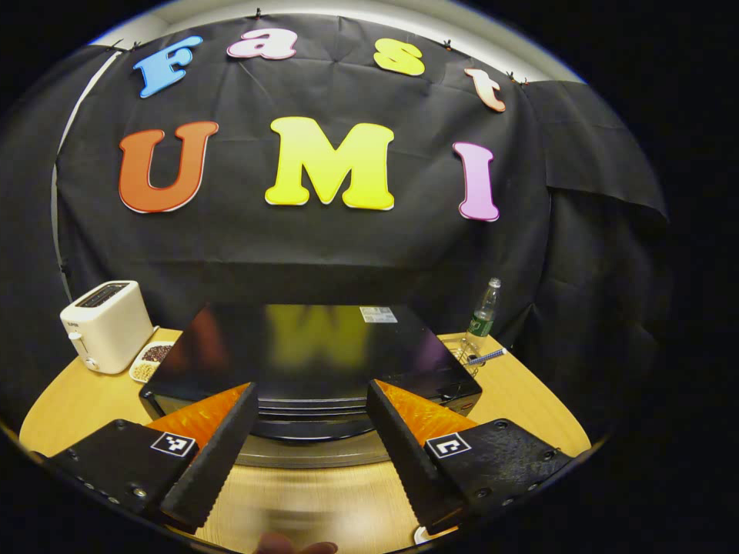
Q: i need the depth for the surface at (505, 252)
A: 765 mm
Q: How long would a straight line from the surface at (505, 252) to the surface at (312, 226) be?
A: 647 mm
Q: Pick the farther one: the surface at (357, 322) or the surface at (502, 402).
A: the surface at (502, 402)
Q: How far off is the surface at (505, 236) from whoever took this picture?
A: 748 mm
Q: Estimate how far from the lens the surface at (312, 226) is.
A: 592 mm
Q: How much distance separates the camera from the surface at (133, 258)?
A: 427 mm
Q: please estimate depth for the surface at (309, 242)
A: 598 mm
